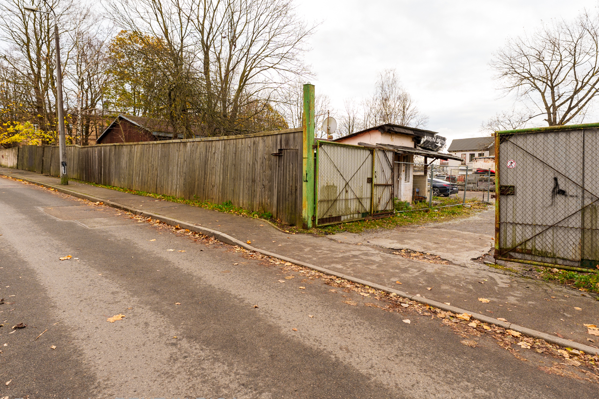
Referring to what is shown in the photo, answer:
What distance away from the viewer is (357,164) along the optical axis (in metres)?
9.96

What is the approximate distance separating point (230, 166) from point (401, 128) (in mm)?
9499

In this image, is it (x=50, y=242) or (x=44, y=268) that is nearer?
(x=44, y=268)

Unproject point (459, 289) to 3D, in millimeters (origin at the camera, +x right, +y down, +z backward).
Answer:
(2359, 1309, -4919)

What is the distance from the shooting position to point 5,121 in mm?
28024

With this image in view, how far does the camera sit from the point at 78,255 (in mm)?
6246

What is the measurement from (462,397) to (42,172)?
32.7 meters

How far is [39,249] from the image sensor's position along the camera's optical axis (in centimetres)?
653

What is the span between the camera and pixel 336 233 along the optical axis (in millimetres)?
8796

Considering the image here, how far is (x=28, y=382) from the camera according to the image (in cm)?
277

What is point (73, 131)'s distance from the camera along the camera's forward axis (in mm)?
30763

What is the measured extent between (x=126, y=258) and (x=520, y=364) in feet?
19.6

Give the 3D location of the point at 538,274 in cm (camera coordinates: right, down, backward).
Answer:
(404, 126, -558)

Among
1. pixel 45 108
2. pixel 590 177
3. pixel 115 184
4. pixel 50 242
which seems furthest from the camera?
pixel 45 108

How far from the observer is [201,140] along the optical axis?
12174 mm

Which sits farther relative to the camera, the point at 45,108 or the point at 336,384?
the point at 45,108

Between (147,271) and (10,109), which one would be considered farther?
(10,109)

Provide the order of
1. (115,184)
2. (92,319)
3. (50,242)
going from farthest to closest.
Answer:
(115,184) → (50,242) → (92,319)

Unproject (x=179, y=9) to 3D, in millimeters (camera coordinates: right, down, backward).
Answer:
(-6633, -10618, -18228)

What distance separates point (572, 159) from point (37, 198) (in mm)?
16955

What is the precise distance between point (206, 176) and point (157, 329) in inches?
354

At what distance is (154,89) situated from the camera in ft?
53.8

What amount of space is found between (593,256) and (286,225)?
6437 mm
